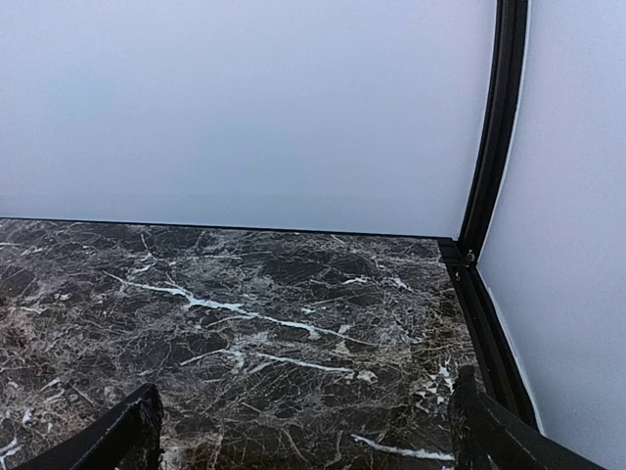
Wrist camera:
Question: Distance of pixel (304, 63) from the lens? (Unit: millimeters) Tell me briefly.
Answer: 366 mm, roughly.

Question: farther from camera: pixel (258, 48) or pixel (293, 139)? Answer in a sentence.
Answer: I think pixel (293, 139).

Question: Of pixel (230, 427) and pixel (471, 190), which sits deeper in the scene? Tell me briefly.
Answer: Farther: pixel (471, 190)

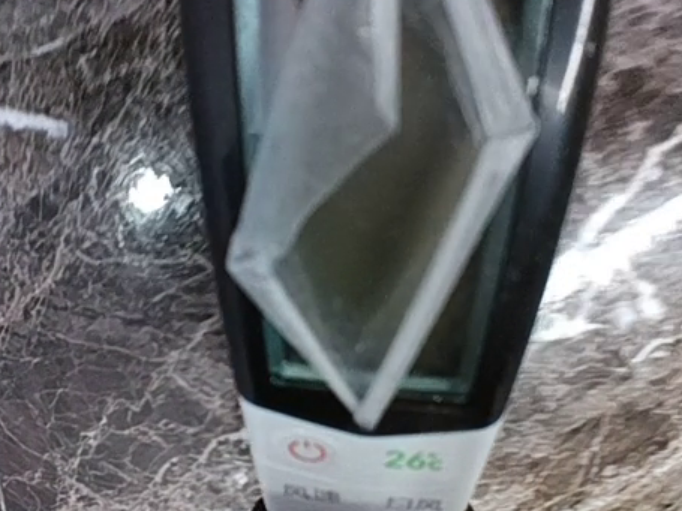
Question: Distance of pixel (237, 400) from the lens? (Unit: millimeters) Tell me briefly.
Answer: 143 mm, roughly.

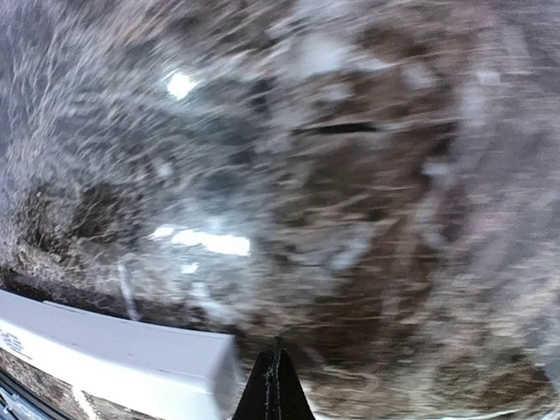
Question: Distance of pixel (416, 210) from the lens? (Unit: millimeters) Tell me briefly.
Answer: 70 mm, roughly.

